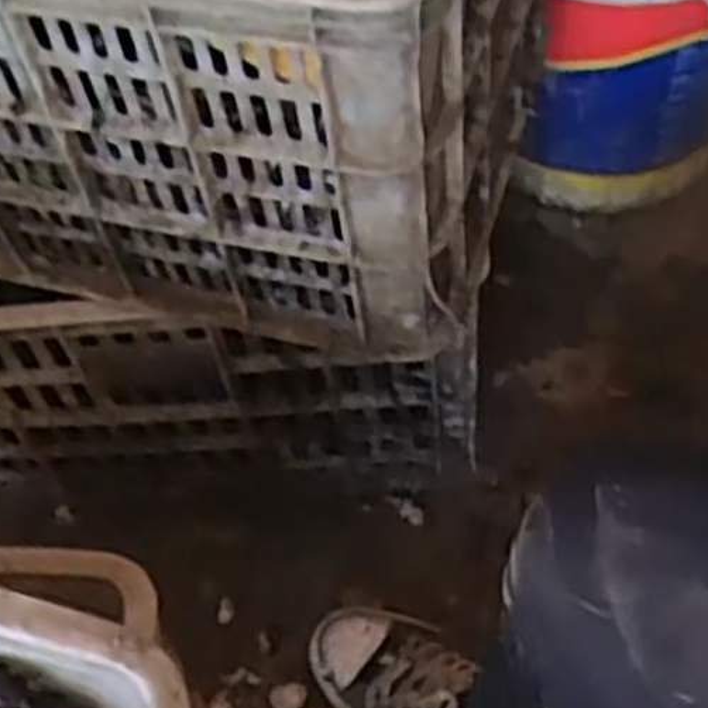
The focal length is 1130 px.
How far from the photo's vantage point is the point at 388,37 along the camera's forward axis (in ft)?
1.65

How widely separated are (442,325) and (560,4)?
16.05 inches

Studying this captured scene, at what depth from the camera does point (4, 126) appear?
2.129 feet

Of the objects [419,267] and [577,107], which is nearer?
[419,267]

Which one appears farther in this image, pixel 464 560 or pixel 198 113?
pixel 464 560

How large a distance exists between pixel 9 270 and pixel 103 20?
0.962 feet

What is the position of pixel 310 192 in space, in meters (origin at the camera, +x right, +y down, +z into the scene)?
(-0.024, -0.088, 0.612)

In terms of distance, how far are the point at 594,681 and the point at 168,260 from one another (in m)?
0.37

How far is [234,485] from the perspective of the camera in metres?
1.00

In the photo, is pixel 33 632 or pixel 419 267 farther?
pixel 419 267

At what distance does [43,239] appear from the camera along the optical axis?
0.75 m

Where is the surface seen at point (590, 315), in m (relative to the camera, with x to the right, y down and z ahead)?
(0.233, -0.038, 1.113)

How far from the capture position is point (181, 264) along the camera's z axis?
2.363 feet

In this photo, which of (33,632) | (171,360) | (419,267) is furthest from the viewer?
(171,360)

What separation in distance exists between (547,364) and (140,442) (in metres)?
0.39

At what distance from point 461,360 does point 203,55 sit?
38.6cm

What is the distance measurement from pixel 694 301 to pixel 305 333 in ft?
1.80

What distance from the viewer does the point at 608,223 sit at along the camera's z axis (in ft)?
3.82

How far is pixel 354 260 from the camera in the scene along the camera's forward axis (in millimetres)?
645

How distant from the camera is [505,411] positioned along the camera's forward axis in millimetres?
1044

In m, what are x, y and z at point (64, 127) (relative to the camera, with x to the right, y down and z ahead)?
(-0.161, -0.126, 0.622)

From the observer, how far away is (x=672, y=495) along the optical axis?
0.49 meters

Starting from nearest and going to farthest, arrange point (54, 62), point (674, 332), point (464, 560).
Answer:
point (54, 62)
point (464, 560)
point (674, 332)
